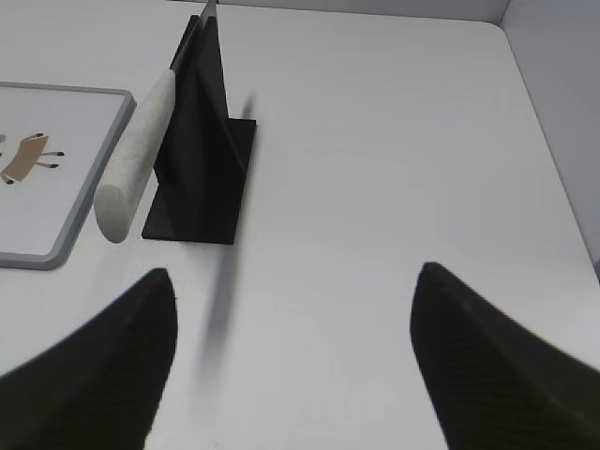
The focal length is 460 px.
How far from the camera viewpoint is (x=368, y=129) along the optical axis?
48.3 centimetres

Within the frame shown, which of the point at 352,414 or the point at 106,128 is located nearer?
the point at 352,414

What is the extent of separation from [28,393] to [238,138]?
0.409 m

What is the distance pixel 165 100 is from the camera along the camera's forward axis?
0.968 ft

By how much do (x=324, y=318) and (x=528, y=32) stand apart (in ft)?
1.405

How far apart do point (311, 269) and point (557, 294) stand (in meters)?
0.198

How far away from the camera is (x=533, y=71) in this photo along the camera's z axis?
524mm

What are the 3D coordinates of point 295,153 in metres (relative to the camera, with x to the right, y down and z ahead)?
(-0.006, -0.055, 0.459)

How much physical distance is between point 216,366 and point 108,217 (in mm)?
143

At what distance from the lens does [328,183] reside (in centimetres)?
43.6

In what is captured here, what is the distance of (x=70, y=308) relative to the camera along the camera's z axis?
351 mm

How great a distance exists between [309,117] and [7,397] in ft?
1.463

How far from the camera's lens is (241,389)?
31.8 cm

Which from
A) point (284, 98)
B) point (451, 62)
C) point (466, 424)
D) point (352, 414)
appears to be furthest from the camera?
point (451, 62)

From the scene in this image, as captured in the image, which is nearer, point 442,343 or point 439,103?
point 442,343

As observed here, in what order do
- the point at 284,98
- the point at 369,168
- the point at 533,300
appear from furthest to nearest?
the point at 284,98 → the point at 369,168 → the point at 533,300

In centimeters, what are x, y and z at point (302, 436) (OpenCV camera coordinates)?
(0.0, 14.9, 30.1)

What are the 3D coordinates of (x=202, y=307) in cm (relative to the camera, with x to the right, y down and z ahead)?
(-7.6, 7.6, 35.5)

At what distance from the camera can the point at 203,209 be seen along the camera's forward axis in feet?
1.297

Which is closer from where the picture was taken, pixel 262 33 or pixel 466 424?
pixel 466 424

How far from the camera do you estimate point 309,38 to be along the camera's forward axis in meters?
0.582

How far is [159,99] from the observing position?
0.954ft

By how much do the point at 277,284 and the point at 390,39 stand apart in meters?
0.374
